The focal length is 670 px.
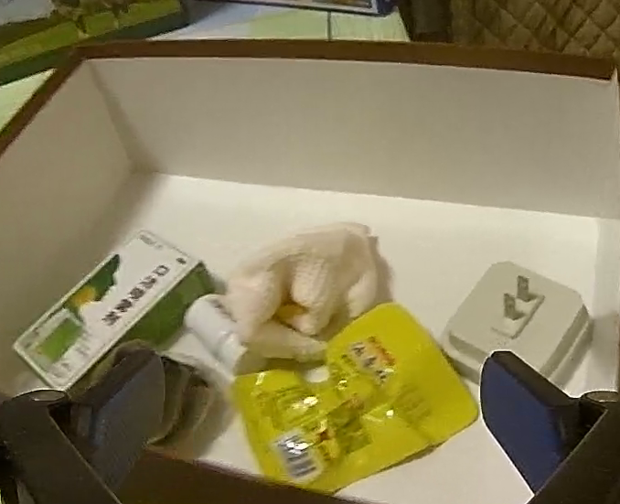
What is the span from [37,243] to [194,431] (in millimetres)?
165

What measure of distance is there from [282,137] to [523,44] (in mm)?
390

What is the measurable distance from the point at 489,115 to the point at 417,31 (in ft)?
1.29

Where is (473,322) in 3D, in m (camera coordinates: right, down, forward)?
(0.081, 0.036, 0.333)

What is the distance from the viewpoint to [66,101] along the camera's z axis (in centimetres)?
42.3

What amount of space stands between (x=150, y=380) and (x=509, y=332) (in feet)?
0.78

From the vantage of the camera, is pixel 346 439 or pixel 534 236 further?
pixel 534 236

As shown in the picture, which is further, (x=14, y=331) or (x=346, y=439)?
(x=14, y=331)

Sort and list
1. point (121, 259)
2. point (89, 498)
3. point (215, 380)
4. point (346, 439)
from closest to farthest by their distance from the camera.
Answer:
point (89, 498), point (346, 439), point (215, 380), point (121, 259)

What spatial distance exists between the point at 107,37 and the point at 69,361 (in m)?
0.40

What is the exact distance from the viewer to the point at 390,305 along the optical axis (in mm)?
357

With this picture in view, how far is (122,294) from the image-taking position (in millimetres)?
388

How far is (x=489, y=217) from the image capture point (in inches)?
16.31

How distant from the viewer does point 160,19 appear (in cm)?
63.6

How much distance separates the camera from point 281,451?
1.073 feet

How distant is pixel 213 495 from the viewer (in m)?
0.23

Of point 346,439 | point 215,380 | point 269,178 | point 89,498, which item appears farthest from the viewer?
point 269,178

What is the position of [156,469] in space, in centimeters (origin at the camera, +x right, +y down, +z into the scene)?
(-5.4, 7.8, 23.2)

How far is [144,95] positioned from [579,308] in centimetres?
30.4

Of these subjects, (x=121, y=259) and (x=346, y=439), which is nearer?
(x=346, y=439)

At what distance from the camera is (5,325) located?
393 mm

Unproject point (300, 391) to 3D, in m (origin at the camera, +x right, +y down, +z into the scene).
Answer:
(-0.005, 0.071, 0.344)

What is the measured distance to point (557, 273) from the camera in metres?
0.38
